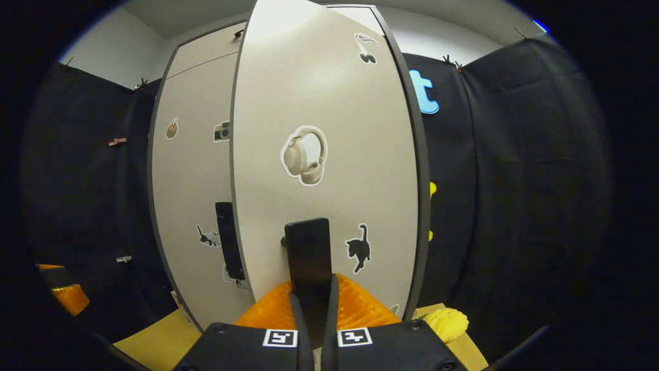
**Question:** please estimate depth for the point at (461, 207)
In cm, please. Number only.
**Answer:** 61.9

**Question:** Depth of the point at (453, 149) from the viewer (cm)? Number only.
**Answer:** 61.8

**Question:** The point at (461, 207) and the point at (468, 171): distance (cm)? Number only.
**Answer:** 16.6

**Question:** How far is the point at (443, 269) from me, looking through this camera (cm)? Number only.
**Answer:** 62.9

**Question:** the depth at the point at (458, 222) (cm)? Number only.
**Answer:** 62.1

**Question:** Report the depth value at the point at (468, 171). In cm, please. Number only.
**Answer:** 60.9

